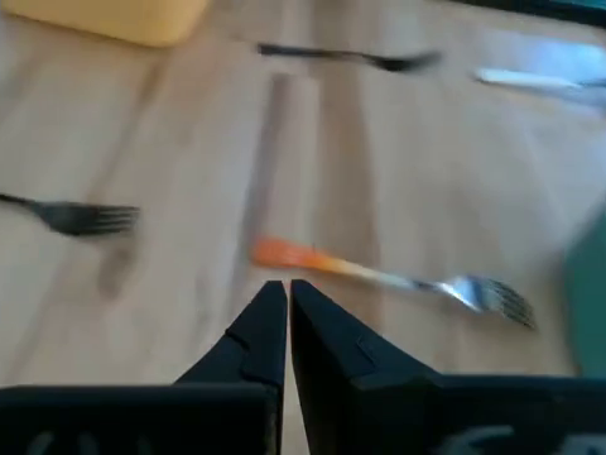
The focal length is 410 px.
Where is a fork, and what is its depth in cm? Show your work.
Position in the image: (486, 296)
Opposite edges: (256, 243), (530, 308)
Apparent span = sqrt((530 - 256)^2 + (308 - 243)^2) = 282 px
Actual span ≈ 17.0 cm
Depth = focal length * actual span / apparent span = 410 * 17.0 / 282 = 24.7 cm
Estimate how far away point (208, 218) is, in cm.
26.1
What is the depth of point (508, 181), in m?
0.311
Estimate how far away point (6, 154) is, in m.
0.274
